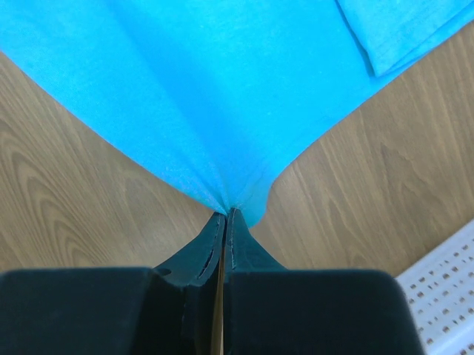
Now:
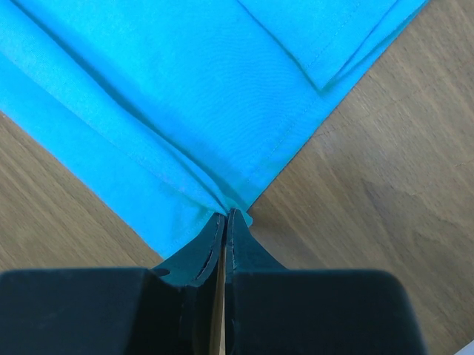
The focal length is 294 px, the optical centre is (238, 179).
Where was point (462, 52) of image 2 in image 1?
[450, 79]
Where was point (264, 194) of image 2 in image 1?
[319, 139]
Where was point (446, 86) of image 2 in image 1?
[438, 96]
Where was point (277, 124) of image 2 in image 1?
[340, 94]
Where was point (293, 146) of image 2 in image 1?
[346, 111]
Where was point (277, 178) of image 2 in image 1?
[330, 130]
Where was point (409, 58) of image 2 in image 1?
[424, 74]
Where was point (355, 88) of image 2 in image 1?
[391, 83]
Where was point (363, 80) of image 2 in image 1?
[396, 79]
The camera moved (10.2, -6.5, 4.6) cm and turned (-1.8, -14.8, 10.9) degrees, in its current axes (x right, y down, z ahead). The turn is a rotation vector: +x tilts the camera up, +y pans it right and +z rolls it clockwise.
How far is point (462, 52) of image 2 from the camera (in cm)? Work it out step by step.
In image 1: (450, 79)
Lens distortion: small
Without the rotation = (450, 79) rotated by (1.8, 14.8, -10.9) degrees = (566, -18)
Disparity in x = 566 - 462 = 104 px
Pixels from centre = 566 - 238 = 328 px
Depth = (focal length * move right - pixels from centre * move ahead) / disparity = (294 * 10.2 - 328 * 4.6) / 104 = (2998.8 - 1508.8) / 104 = 1490 / 104 = 14.3 cm
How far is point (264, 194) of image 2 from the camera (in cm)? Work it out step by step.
In image 1: (319, 139)
Lens distortion: small
Without the rotation = (319, 139) rotated by (1.8, 14.8, -10.9) degrees = (398, 100)
Disparity in x = 398 - 264 = 134 px
Pixels from centre = 398 - 238 = 160 px
Depth = (focal length * move right - pixels from centre * move ahead) / disparity = (294 * 10.2 - 160 * 4.6) / 134 = (2998.8 - 736) / 134 = 2262.8 / 134 = 16.9 cm
